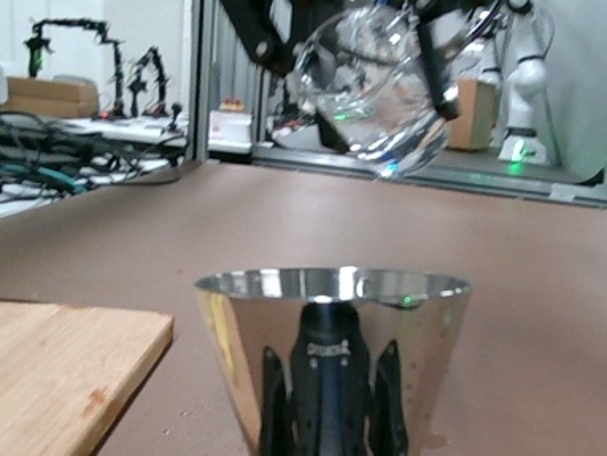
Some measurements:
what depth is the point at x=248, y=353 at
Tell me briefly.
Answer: In this image, the depth of the point at x=248, y=353 is roughly 9.8 centimeters.
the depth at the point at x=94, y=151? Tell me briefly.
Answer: In camera coordinates, the point at x=94, y=151 has a depth of 122.2 centimeters.
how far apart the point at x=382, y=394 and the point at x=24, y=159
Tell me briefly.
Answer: The point at x=382, y=394 and the point at x=24, y=159 sit about 103.1 centimeters from each other.
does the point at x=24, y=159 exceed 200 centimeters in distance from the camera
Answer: nope
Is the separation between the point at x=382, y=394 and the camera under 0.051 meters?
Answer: nope
